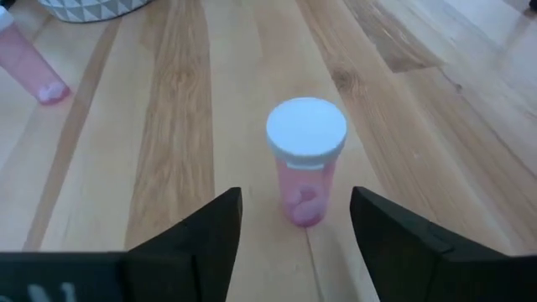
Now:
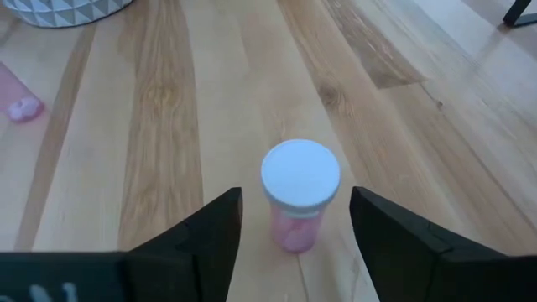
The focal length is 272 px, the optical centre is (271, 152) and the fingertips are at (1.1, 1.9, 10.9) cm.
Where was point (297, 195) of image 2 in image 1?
[302, 148]
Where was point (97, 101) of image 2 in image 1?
[118, 85]
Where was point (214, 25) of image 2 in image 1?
[231, 17]
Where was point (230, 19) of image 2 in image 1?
[247, 11]
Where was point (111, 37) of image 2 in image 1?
[134, 29]
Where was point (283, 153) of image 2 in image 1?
[290, 111]
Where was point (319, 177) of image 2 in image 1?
[325, 131]
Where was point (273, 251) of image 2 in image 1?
[281, 223]
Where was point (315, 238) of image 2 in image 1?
[323, 211]
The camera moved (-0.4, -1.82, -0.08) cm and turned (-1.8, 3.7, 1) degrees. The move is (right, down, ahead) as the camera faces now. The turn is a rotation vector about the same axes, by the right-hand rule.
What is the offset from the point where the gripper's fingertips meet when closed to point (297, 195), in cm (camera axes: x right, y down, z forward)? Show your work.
Same point in image 1: (302, 148)
Lens distortion: small
With the camera's turn undone = (302, 148) rotated by (1.8, -3.7, -1) degrees = (284, 139)
Disparity in y = 139 - 195 = -56 px
Pixels from centre = 139 - 152 = -13 px
Depth = (focal length * move down - pixels from centre * move ahead) / disparity = (272 * (-1.82) - (-13) * (-0.08)) / (-56) = (-495.04 - 1.04) / (-56) = -496.08 / (-56) = 8.9 cm
Right of the camera = (x - centre x) * depth / focal length = (297 - 271) * 8.9 / 272 = 0.9 cm
Down from the camera = (y - centre y) * depth / focal length = (195 - 152) * 8.9 / 272 = 1.4 cm
Offset = (right, down, depth) - fingertips = (0.9, 1.4, 8.9) - (1.1, 1.9, 10.9) = (-0.2, -0.5, -2.0) cm
Between the fingers? maybe
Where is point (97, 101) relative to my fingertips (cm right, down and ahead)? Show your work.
Same point in image 1: (118, 85)
Lens distortion: small
With the camera's turn undone = (118, 85) rotated by (1.8, -3.7, -1) degrees = (91, 76)
Disparity in y = 76 - 101 = -25 px
Pixels from centre = 76 - 152 = -76 px
Depth = (focal length * move down - pixels from centre * move ahead) / disparity = (272 * (-1.82) - (-76) * (-0.08)) / (-25) = (-495.04 - 6.08) / (-25) = -501.12 / (-25) = 20.0 cm
Right of the camera: about -13.0 cm
Down from the camera: about -3.7 cm
Offset = (right, down, depth) - fingertips = (-13.0, -3.7, 20.0) - (1.1, 1.9, 10.9) = (-14.1, -5.6, 9.1) cm
Between the fingers? no
